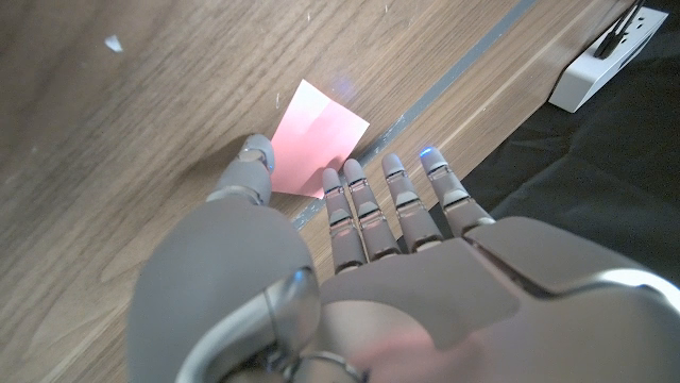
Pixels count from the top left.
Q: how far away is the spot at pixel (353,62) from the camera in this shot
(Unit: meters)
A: The camera is 0.155 m from the spot at pixel (353,62).
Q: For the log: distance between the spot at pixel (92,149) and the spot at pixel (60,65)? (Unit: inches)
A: I get 1.3 in.
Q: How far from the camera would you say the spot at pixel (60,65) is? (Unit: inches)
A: About 3.4 in.
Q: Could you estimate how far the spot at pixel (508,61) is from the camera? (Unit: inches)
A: I'd say 10.7 in.
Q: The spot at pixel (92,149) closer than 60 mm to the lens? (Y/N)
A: N
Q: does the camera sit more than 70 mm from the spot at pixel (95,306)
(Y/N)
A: Y
